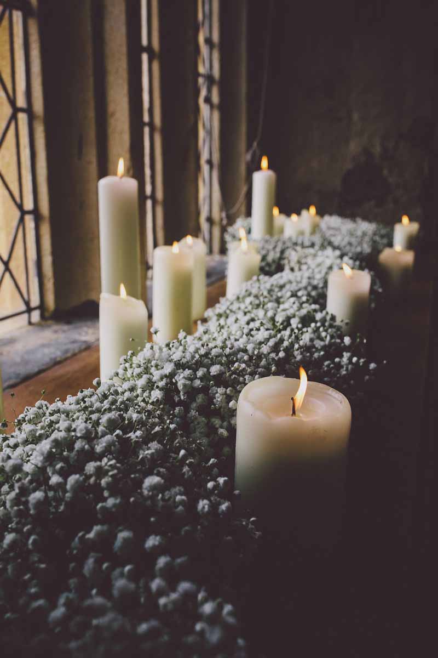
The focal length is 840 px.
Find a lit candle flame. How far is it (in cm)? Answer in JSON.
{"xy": [300, 391], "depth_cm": 53.6}
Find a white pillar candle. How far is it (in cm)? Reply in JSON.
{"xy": [293, 455], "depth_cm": 52.3}
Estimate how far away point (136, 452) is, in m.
0.517
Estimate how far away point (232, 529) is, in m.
0.495
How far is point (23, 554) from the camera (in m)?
0.475
